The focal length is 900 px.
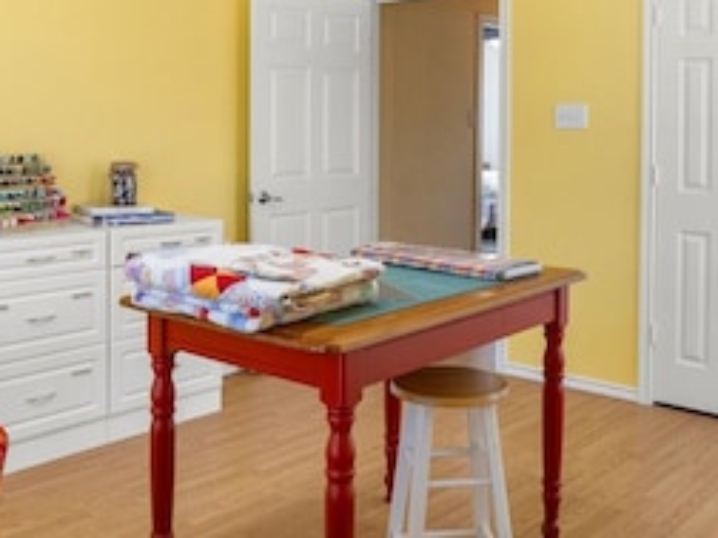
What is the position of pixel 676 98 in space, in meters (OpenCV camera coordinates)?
(1.47, -0.80, 4.11)

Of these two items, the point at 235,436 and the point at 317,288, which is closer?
the point at 317,288

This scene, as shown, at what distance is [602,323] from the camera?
452 centimetres

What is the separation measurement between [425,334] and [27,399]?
6.59 ft

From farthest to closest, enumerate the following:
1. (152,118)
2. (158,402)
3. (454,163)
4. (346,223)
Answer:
(454,163) > (346,223) > (152,118) > (158,402)

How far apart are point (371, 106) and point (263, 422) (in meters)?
2.04

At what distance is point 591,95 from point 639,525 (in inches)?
83.1

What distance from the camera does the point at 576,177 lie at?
14.8 ft

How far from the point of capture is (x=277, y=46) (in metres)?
4.70

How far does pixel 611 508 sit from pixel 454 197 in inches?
147

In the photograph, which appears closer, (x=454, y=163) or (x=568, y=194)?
(x=568, y=194)

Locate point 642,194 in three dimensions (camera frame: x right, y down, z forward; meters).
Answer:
(1.35, -0.36, 4.28)

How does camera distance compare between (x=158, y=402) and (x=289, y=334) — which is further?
(x=158, y=402)

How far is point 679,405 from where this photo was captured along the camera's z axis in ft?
14.2

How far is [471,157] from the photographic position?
6862 millimetres

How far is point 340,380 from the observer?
6.65ft

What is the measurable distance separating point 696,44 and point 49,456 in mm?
3295

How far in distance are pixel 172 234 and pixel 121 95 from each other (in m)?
0.79

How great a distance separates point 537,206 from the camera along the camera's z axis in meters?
4.67

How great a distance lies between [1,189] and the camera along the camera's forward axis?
3.69 m

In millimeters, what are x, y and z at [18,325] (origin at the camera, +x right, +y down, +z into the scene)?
(-1314, 206, 3535)

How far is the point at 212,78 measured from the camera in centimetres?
458

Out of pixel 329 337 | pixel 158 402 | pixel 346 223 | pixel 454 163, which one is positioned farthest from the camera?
pixel 454 163
